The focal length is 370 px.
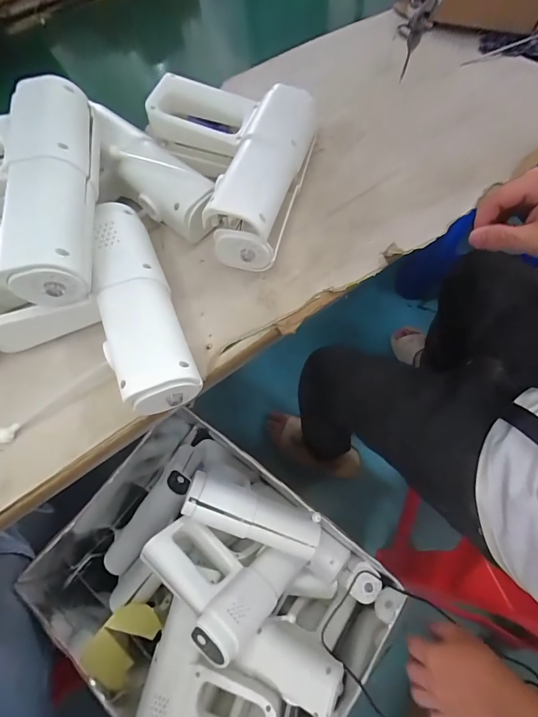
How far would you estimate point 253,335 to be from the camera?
367 mm

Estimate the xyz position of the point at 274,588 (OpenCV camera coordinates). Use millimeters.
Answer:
(8, 342, 549)

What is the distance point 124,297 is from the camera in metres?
0.321

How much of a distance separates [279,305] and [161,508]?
491 mm

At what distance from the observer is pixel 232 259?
37.8cm

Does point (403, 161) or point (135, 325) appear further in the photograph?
point (403, 161)

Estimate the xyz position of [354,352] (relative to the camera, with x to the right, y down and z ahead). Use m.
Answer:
(0.153, -0.010, 0.659)

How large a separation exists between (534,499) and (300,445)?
24.54 inches

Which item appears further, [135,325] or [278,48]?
[278,48]

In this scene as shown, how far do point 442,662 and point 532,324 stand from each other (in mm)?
458

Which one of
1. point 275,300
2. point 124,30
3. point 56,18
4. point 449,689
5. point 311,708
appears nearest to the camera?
point 275,300

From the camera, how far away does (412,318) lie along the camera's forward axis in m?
1.237

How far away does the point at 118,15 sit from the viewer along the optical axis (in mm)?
716

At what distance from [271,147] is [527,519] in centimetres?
47.5

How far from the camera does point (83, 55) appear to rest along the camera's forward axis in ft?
2.519

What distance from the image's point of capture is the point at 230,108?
416 millimetres

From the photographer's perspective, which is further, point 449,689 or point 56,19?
point 56,19

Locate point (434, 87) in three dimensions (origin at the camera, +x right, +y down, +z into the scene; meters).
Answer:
(0.227, -0.372, 0.506)

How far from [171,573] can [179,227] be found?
46.4 cm

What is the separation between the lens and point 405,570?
80.5 cm

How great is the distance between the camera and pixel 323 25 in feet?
5.079

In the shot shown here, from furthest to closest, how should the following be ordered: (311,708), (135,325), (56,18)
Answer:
1. (56,18)
2. (311,708)
3. (135,325)

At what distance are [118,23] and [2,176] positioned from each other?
0.655 metres
